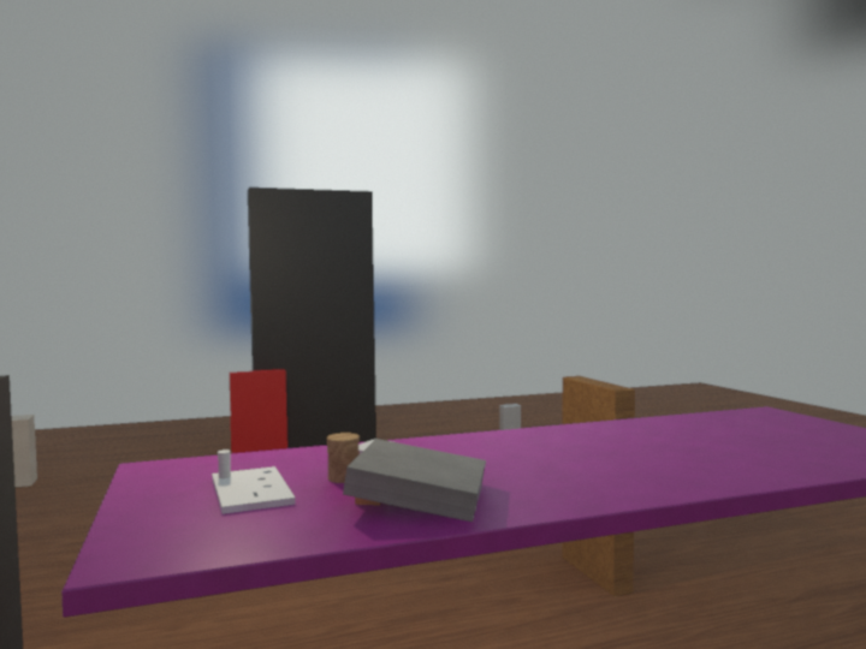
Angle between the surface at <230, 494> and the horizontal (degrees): 0 deg
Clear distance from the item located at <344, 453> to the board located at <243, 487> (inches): 2.7in
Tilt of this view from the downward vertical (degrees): 86 deg
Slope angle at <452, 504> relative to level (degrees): 90 deg
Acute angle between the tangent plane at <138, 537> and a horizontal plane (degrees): 0 deg
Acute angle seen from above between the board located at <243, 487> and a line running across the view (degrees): 68 deg
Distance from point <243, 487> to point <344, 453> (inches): 6.1in
